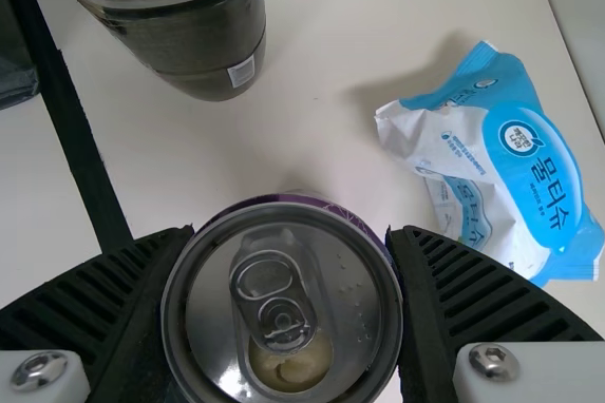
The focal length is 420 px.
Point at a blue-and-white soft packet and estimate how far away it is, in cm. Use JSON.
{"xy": [526, 170], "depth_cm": 19.5}
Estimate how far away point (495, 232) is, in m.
0.201
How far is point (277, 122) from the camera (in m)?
0.255
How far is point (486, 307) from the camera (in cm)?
8.2
